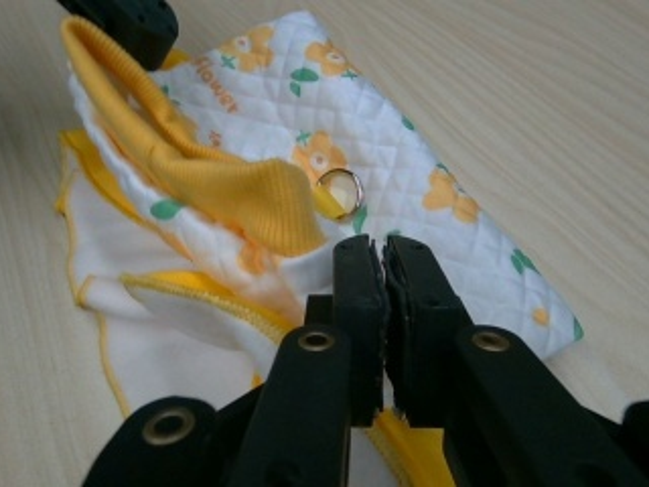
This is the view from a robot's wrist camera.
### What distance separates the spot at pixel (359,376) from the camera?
77 mm

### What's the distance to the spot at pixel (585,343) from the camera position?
176 mm

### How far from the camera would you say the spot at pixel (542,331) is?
154 mm

